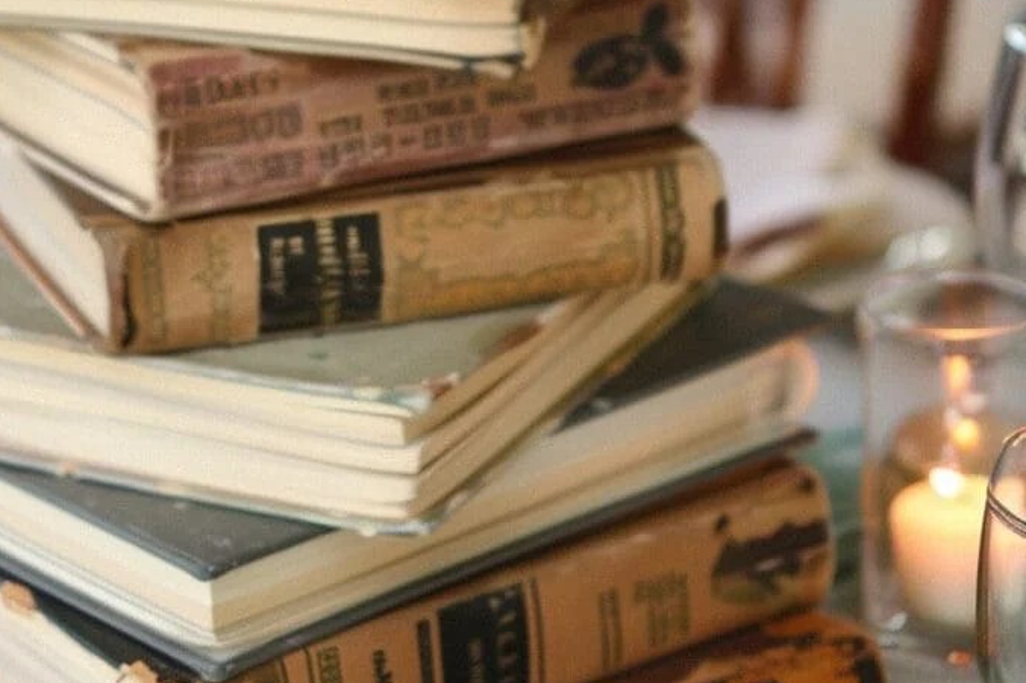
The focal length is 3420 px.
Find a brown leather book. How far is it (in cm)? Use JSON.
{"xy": [367, 246], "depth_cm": 96.9}
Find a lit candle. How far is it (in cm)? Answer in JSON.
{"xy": [938, 547], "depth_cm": 102.9}
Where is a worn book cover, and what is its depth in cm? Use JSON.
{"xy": [332, 671], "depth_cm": 92.5}
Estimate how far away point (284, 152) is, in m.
0.961
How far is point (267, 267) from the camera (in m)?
0.959
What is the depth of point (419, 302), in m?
0.975
